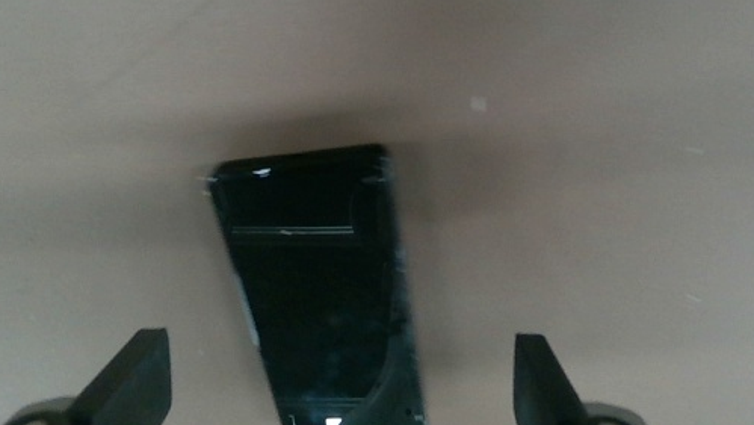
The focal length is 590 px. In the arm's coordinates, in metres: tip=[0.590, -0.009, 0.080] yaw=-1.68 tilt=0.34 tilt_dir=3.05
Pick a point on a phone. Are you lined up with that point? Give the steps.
Phone: pixel (322, 291)
Going straight down, the gripper lands at: (354, 205)
Error right in the image ≈ -0.014 m
Error up in the image ≈ -0.043 m
Image right, in the arm's axes = (cos(yaw), sin(yaw)) = (cos(-1.68), sin(-1.68)) = (-0.109, -0.994)
Image up, in the arm's axes = (-sin(yaw), cos(yaw)) = (0.994, -0.109)
Move = error right × image right + error up × image up = -0.014 × (-0.109, -0.994) + (-0.043) × (0.994, -0.109) = (-0.041, 0.019) m
New position = tip + move = (0.590, -0.009) + (-0.041, 0.019) = (0.549, 0.010) m
Length of the move = √((-0.041)² + 0.019²) = 0.045 m
Lined up (within 0.02 m)? 0.045 ≥ 0.02, so no
